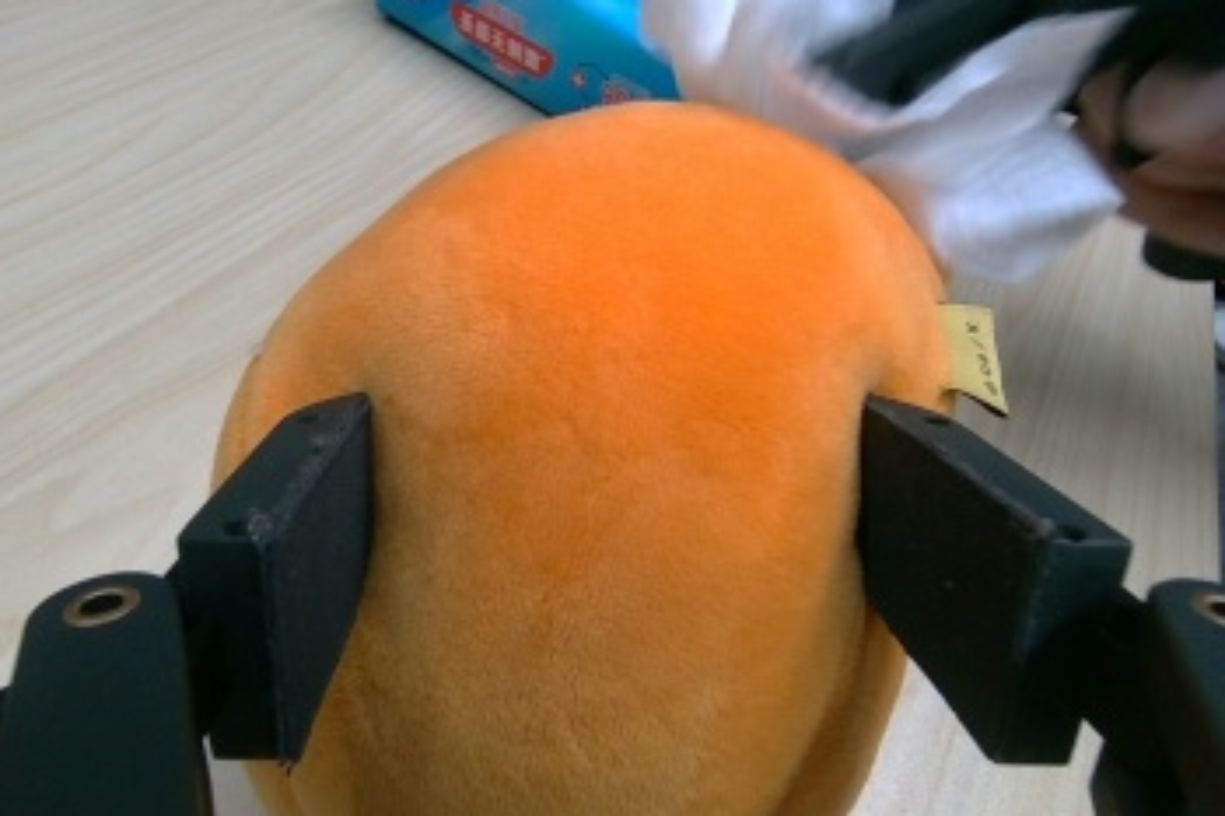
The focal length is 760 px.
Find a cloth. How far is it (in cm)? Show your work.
Location: (992, 180)
Edges: (682, 87), (1083, 149)
Apparent size = sqrt((1083 - 682)^2 + (149 - 87)^2) = 406 px
Real size ≈ 7.4 cm
Depth = focal length * real size / apparent size = 760 * 7.4 / 406 = 13.9 cm
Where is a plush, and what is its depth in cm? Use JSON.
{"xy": [617, 316], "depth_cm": 8.9}
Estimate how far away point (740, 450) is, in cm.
8.5
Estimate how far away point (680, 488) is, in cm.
8.4
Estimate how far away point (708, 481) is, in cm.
8.4
